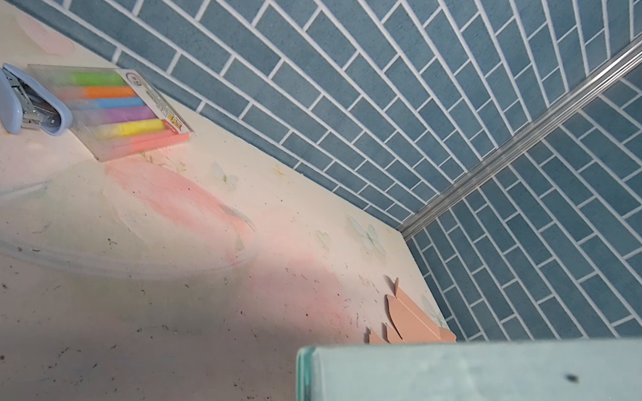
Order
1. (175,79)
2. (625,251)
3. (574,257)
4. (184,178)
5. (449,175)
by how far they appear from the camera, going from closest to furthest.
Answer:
(184,178) → (175,79) → (625,251) → (574,257) → (449,175)

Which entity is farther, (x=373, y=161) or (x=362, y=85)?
(x=373, y=161)

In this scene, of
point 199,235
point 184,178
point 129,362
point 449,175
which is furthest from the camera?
point 449,175

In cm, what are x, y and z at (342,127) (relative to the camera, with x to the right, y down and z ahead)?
(3.9, -12.7, 68.1)

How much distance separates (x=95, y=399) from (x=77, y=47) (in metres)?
0.390

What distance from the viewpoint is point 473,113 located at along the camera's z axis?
2.531 feet

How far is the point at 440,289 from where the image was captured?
0.880 meters

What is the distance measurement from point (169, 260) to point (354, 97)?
451mm

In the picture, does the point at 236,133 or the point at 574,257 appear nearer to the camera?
the point at 236,133

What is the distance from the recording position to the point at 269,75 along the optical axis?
0.568 m

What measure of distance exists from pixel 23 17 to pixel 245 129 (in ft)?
1.008

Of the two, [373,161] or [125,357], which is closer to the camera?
[125,357]

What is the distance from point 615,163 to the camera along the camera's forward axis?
72.9 centimetres

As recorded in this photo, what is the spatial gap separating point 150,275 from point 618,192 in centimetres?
86.7

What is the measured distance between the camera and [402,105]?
2.276 feet

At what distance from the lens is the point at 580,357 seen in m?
0.073

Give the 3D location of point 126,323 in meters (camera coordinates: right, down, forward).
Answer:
(-0.152, 0.089, 0.244)

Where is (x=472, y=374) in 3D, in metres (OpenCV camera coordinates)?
(0.033, 0.035, 0.069)

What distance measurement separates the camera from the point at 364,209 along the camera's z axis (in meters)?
0.886

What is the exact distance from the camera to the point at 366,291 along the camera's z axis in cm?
56.5

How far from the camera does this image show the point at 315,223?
58.4cm

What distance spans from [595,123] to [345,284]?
672mm

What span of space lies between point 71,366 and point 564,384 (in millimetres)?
261
